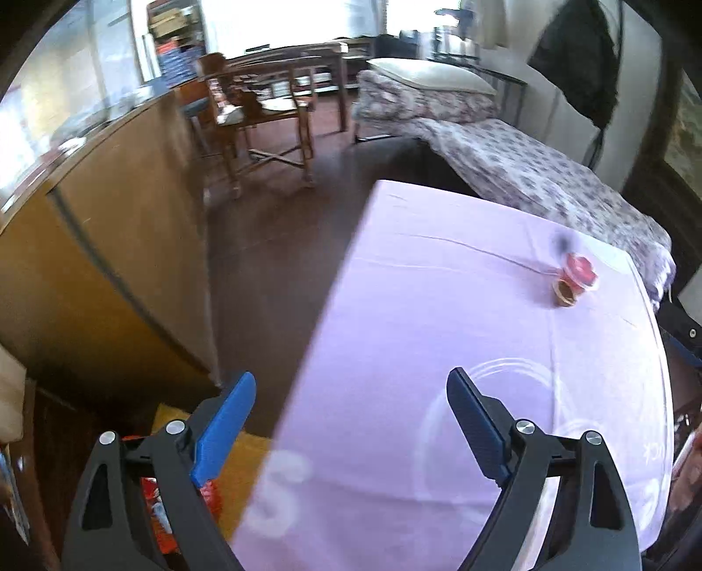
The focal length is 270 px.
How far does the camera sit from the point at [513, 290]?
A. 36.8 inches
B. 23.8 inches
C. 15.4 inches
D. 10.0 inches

D. 10.0 inches

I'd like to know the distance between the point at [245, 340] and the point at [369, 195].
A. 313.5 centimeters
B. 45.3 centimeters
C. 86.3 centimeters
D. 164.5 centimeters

C. 86.3 centimeters

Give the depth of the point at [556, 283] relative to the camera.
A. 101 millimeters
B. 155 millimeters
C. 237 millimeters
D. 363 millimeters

C. 237 millimeters

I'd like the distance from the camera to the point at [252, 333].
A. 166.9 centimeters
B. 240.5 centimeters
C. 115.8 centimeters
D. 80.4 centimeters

D. 80.4 centimeters

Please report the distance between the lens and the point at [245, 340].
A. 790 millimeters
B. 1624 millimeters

A. 790 millimeters

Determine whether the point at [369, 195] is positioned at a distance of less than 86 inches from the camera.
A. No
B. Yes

B. Yes

